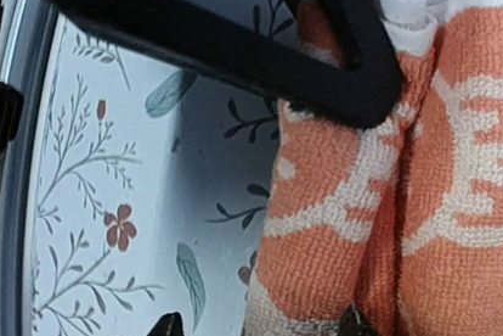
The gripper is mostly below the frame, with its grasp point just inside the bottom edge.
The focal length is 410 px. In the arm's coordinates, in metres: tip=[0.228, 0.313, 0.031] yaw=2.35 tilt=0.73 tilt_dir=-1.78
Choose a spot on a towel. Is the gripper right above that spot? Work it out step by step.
Towel: at (476, 220)
Spot straight below the gripper: (261, 329)
Gap right in the image ~ 0.051 m
Gap up in the image ~ 0.026 m
Image right, in the arm's axes = (cos(yaw), sin(yaw)) = (cos(2.35), sin(2.35)) = (-0.703, 0.711)
Image up, in the arm's axes = (-sin(yaw), cos(yaw)) = (-0.711, -0.703)
Move = gap right * image right + gap up * image up = 0.051 * (-0.703, 0.711) + 0.026 * (-0.711, -0.703) = (-0.054, 0.018) m
Target = tip + move = (0.228, 0.313) + (-0.054, 0.018) = (0.174, 0.331) m
Length of the move = sqrt((-0.054)**2 + 0.018**2) = 0.057 m
Lined up (within 0.02 m)? 0.057 >= 0.02, so no
